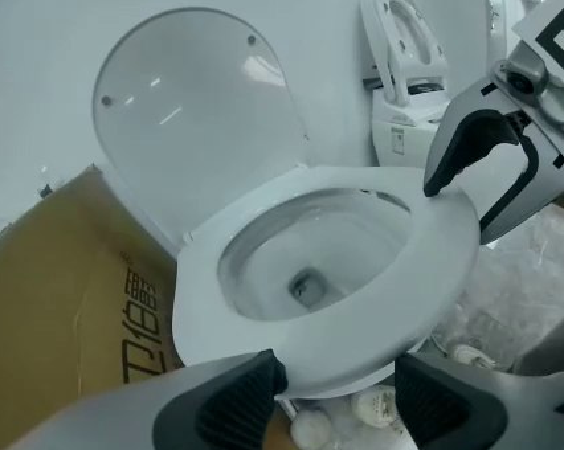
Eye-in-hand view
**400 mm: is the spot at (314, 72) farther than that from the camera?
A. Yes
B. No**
A.

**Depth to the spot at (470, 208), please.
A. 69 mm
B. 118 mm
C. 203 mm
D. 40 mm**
B.

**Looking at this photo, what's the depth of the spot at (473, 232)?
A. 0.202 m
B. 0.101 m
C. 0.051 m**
B.

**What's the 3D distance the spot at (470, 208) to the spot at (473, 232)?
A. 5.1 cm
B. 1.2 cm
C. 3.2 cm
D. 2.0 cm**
C.

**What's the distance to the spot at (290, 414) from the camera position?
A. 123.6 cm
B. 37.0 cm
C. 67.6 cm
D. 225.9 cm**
B.

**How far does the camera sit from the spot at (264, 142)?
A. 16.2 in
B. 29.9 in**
A.

